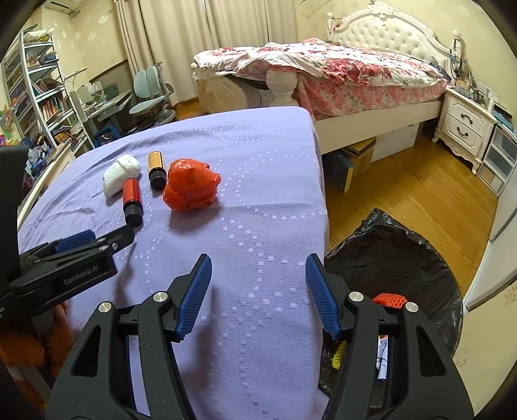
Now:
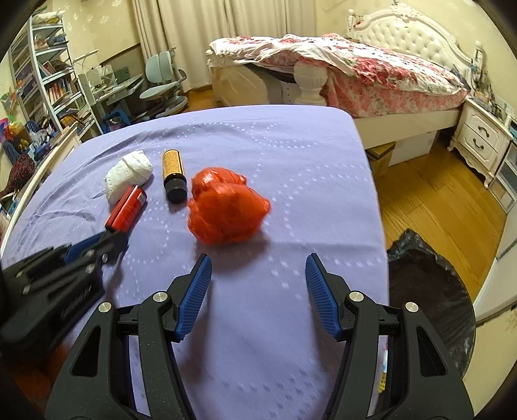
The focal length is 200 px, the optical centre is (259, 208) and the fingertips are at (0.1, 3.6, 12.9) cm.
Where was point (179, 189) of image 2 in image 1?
[159, 178]
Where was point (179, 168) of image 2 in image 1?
[161, 163]
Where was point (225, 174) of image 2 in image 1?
[191, 162]
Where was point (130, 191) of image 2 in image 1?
[123, 185]
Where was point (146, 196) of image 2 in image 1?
[135, 188]
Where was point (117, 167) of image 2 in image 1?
[112, 167]
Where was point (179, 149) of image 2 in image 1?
[161, 151]
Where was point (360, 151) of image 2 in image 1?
[309, 137]
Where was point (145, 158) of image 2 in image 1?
[135, 160]
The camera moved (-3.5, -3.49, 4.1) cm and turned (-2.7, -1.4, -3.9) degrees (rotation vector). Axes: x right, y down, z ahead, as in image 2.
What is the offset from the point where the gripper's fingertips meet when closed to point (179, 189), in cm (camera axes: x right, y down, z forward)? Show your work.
Same point in image 1: (159, 178)
Lens distortion: too large to triangulate
Depth by eye ≈ 16.5 cm
Right of the camera ≈ -7.1 cm
Down from the camera ≈ -1.7 cm
From the fingertips = (right, down, depth) - fingertips = (-7.1, -1.7, 16.5) - (0.1, 3.6, 12.9) = (-7.2, -5.3, 3.6) cm
Is that point where the fingertips would close? no
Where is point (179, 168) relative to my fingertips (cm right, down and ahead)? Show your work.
Same point in image 1: (161, 163)
Lens distortion: too large to triangulate
Depth by eye ≈ 18.5 cm
Right of the camera ≈ -7.9 cm
Down from the camera ≈ -4.0 cm
From the fingertips = (right, down, depth) - fingertips = (-7.9, -4.0, 18.5) - (0.1, 3.6, 12.9) = (-8.0, -7.6, 5.6) cm
Is that point where the fingertips would close? no
